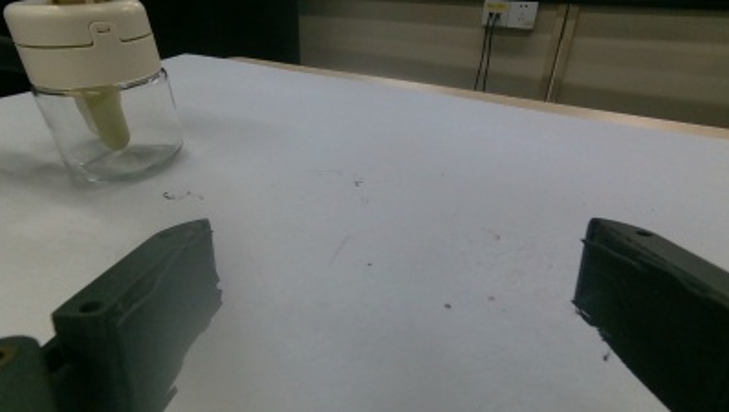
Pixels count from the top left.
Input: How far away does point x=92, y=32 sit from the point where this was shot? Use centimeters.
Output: It's roughly 24 cm from the lens.
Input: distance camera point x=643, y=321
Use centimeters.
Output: Roughly 7 cm from the viewpoint.
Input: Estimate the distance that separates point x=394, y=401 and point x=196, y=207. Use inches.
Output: Roughly 7 in in a straight line.
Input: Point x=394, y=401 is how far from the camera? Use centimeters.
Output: 15 cm from the camera.
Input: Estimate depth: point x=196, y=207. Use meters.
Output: Looks like 0.26 m.
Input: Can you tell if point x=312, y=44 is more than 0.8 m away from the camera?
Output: yes
